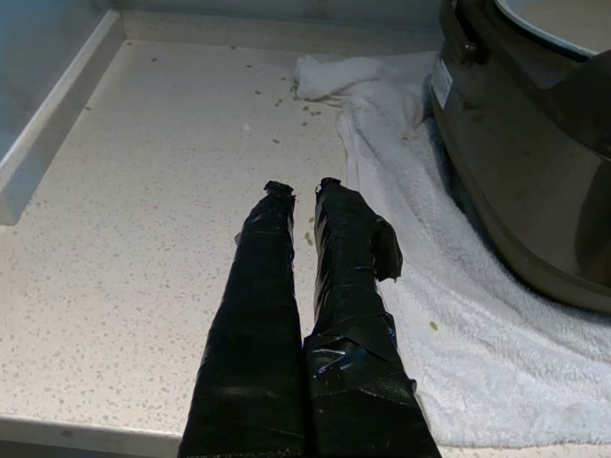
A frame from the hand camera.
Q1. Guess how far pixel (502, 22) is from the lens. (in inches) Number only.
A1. 16.5

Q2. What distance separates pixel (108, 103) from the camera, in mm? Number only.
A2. 583

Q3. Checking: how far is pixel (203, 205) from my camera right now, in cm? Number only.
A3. 47.0

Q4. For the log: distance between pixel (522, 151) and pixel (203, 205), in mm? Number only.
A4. 270

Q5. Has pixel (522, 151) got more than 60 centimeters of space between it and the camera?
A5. No.

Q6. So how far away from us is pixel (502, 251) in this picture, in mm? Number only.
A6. 417

